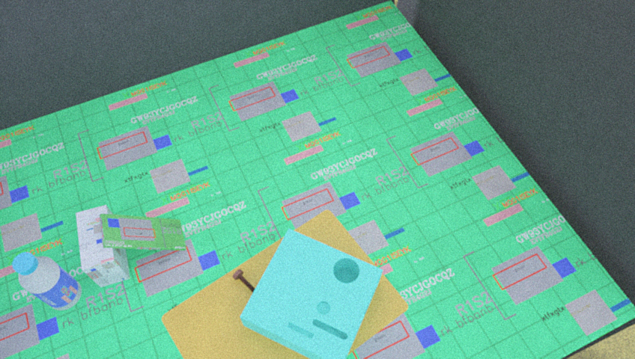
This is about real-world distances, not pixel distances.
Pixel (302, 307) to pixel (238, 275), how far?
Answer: 5.2 inches
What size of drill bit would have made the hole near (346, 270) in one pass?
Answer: 1.7 inches
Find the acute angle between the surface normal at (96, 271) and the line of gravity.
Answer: 90°
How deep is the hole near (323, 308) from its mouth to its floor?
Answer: 0.3 inches
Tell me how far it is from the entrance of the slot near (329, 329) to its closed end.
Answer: 0.6 inches
